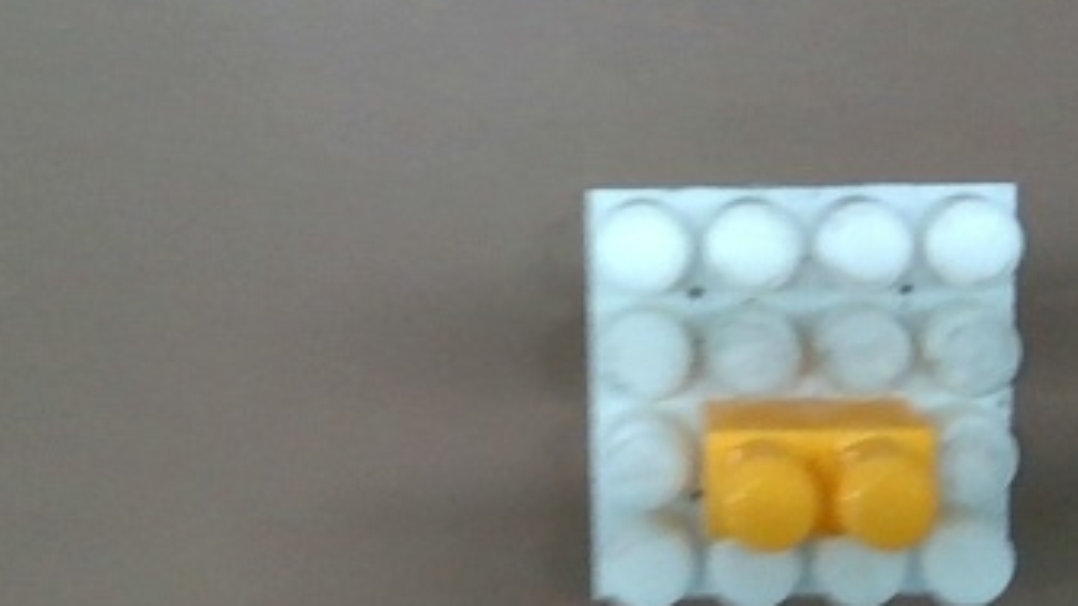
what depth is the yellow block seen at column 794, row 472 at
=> The depth is 13.0 inches.
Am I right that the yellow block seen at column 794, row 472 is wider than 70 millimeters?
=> No
